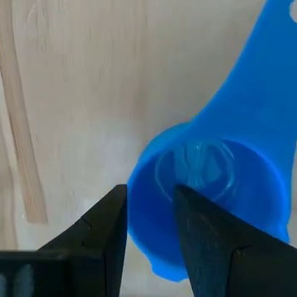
<question>The blue cup at [209, 178] sideways from the fingers: how far? [cm] Leave out the unit. Use signs: + is right.</question>
<answer>3.1</answer>
<question>Find the depth of the blue cup at [209, 178]. [cm] Leave out the unit.</question>
<answer>13.6</answer>
